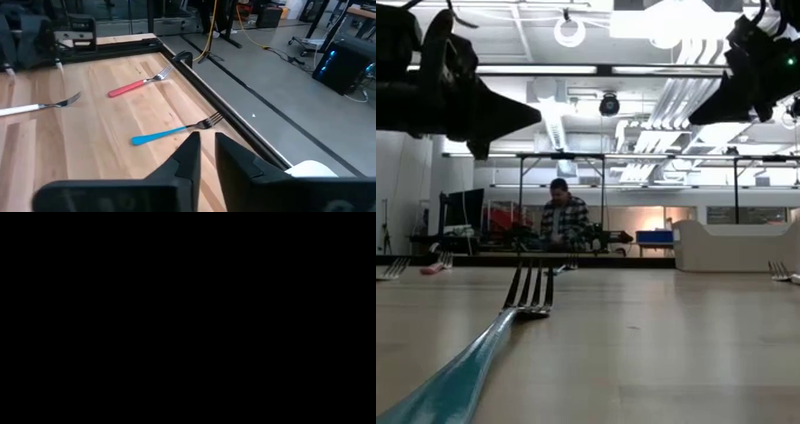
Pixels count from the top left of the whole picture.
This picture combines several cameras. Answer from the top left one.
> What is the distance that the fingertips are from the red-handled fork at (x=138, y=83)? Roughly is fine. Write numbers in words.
forty-three centimetres
